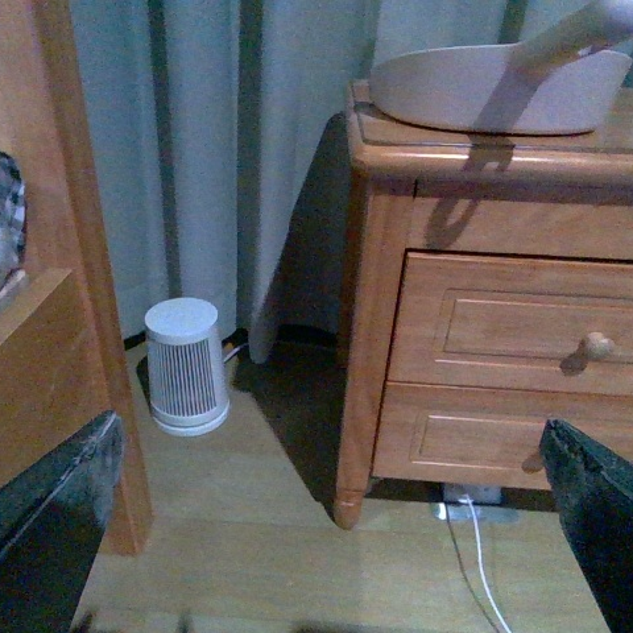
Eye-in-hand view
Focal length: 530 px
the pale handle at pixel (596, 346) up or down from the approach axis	Down.
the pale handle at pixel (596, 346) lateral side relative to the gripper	Right.
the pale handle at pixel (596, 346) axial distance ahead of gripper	30.8 centimeters.
